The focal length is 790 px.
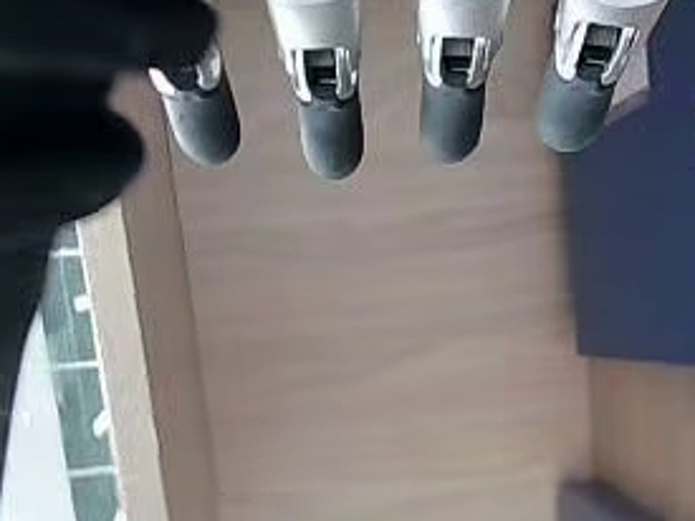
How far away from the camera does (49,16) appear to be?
0.172ft

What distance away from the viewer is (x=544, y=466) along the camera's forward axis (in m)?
0.713

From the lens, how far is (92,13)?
0.182ft

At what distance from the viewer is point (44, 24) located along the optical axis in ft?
0.172

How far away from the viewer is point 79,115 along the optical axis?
59 millimetres

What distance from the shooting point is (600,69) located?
176mm

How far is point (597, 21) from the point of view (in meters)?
0.159

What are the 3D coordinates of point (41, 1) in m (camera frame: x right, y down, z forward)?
(-0.019, -0.016, 0.052)

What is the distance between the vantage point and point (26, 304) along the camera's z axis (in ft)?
0.211

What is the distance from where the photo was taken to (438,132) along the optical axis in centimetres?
21.0
